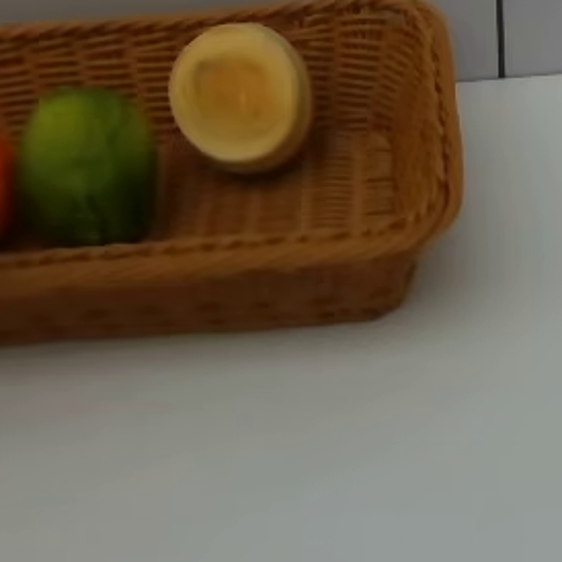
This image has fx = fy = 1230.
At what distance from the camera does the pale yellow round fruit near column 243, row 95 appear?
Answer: 57.0 centimeters
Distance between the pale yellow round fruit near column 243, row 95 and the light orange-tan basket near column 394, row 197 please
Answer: 8.4 centimeters
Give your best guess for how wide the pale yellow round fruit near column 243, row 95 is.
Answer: 6.4 centimeters
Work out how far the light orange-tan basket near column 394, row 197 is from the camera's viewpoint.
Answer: 58.9 centimeters
